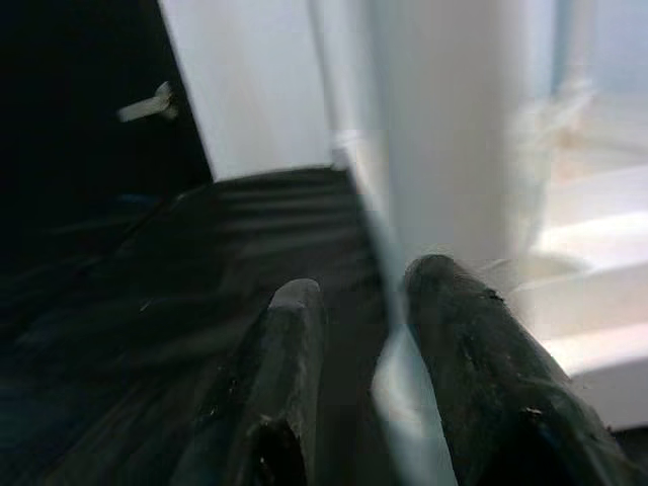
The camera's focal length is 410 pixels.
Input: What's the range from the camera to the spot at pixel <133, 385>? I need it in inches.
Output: About 9.2 in.
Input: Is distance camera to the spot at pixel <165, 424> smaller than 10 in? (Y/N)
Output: Y.
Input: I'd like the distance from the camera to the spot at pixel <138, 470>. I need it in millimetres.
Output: About 180 mm.
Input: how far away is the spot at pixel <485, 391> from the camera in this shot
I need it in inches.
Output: About 2.4 in.
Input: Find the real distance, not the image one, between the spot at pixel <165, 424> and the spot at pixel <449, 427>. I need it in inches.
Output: About 6.9 in.
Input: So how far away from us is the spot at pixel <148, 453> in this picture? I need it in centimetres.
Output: About 18.8 cm.
